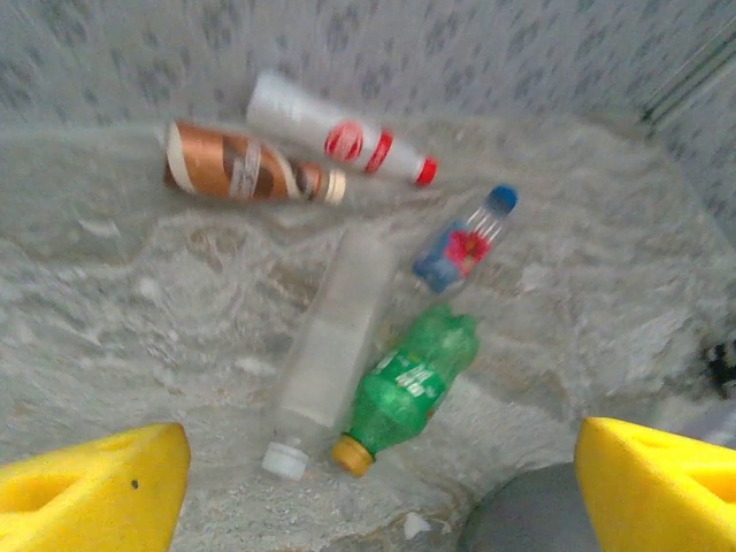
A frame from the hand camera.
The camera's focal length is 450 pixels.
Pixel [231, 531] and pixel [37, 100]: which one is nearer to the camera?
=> pixel [231, 531]
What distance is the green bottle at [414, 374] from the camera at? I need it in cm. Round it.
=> 35 cm
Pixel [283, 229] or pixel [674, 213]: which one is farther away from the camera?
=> pixel [674, 213]
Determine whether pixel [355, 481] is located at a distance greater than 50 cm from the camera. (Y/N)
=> N
